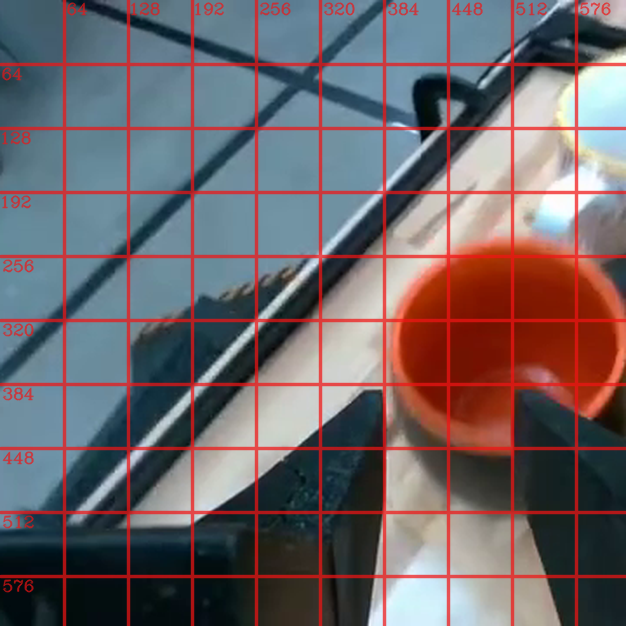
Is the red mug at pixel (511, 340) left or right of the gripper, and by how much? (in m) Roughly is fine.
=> 0.04m to the right
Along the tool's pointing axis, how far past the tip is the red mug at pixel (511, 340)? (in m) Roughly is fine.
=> 0.13m
